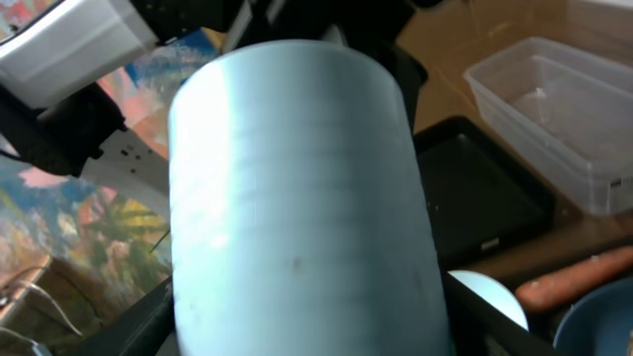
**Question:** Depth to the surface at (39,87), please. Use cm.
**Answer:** 27.4

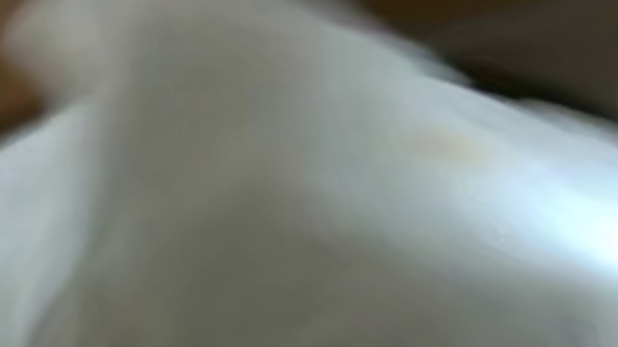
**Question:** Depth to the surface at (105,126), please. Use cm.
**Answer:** 10.5

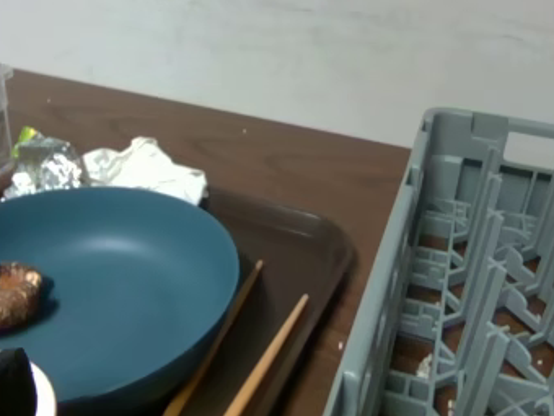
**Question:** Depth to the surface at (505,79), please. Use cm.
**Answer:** 53.9

